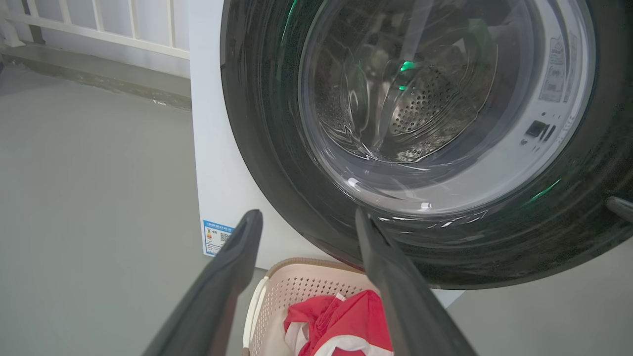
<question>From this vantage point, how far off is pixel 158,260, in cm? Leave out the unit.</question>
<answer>50.6</answer>
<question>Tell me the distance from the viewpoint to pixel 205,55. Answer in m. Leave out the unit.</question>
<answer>0.306</answer>
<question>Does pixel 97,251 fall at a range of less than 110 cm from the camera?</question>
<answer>yes</answer>
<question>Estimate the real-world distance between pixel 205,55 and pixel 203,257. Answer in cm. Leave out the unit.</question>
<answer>42.4</answer>
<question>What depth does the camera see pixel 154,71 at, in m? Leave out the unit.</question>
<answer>1.093</answer>
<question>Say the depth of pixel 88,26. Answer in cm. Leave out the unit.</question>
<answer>100.0</answer>
